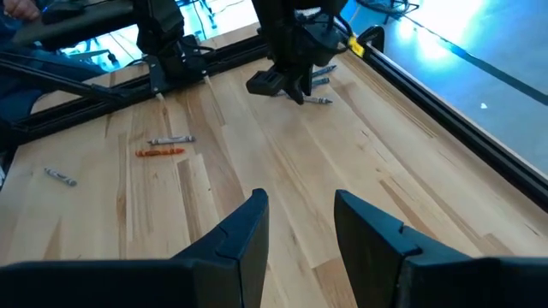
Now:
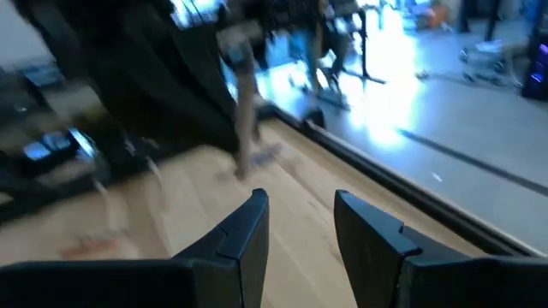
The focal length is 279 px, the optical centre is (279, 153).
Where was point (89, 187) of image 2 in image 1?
[151, 96]
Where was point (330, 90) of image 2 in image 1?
out of view
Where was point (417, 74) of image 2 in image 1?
out of view
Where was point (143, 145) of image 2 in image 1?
[195, 54]
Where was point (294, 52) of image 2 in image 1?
out of view
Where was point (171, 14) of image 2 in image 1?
out of view
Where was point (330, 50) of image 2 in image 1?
out of view
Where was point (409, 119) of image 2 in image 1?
[468, 35]
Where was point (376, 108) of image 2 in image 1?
[432, 18]
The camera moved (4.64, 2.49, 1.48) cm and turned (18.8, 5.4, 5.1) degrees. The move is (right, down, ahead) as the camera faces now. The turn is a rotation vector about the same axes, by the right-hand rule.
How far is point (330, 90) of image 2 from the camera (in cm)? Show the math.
In image 1: out of view, so can't triangulate
Depth ≈ 306.7 cm
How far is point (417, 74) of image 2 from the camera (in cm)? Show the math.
In image 1: out of view, so can't triangulate
Depth ≈ 307.1 cm
